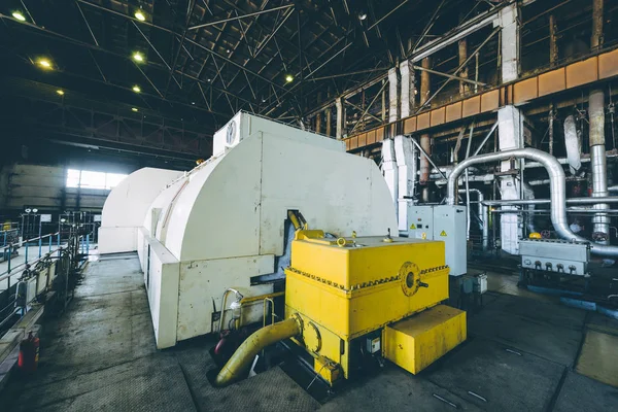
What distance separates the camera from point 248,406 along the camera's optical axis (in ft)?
6.32

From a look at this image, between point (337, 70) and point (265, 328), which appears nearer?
point (265, 328)

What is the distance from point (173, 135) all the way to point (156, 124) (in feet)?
3.17

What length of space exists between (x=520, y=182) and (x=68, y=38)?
15434 millimetres

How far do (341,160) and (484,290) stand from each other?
12.3 feet

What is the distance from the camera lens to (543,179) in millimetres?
8188

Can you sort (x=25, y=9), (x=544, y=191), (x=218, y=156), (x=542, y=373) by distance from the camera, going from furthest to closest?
(x=544, y=191) → (x=25, y=9) → (x=218, y=156) → (x=542, y=373)

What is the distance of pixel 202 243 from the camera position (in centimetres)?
276

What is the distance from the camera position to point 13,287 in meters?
4.24

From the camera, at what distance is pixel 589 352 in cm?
271

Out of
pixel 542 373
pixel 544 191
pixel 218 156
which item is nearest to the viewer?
pixel 542 373

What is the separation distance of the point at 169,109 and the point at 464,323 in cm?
1651

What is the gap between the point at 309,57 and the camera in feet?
34.8

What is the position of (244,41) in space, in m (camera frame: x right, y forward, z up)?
(-2.52, 9.23, 6.44)

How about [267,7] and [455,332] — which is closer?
[455,332]

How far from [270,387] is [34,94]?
52.0ft

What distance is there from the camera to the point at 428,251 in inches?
115

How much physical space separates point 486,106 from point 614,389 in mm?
8112

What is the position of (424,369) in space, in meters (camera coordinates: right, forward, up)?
(1.19, 2.41, -1.67)

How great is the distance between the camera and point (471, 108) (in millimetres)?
8055

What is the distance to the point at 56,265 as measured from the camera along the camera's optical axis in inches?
177

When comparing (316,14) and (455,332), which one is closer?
(455,332)

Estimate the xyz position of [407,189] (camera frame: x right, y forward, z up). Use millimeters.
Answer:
(4025, 9633, 695)
